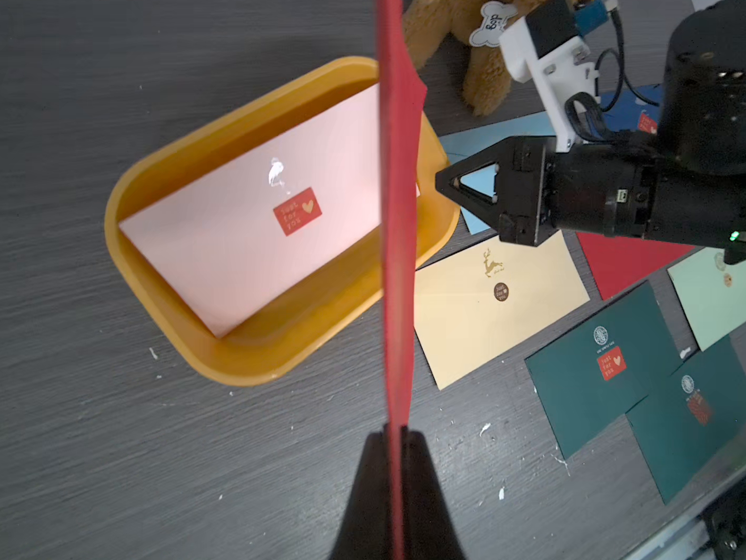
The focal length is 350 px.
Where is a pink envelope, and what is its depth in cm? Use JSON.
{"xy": [271, 215], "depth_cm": 27.6}
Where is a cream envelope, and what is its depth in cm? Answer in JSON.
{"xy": [493, 294], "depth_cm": 38.5}
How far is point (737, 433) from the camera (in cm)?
46.1
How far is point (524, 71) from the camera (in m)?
0.25
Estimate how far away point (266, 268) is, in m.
0.28
